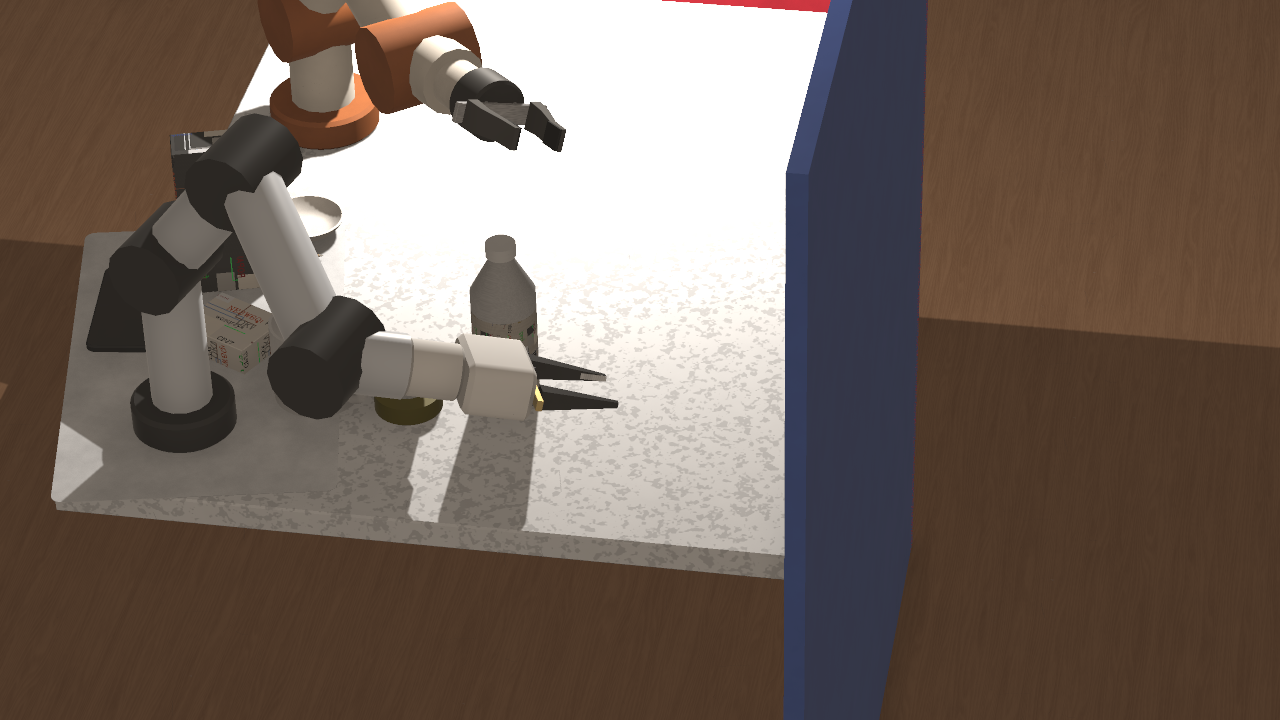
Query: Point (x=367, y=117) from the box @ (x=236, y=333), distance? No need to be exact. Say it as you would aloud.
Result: forty-two centimetres
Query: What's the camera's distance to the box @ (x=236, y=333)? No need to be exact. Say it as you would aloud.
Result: three hundred eighty-three centimetres
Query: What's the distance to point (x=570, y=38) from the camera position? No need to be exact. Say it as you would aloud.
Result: four hundred thirty-four centimetres
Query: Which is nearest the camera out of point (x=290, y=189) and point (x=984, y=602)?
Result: point (x=290, y=189)
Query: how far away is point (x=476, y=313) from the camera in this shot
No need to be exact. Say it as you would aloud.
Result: three hundred seventy-one centimetres
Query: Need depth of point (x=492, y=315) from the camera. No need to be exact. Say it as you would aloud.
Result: three hundred sixty-nine centimetres
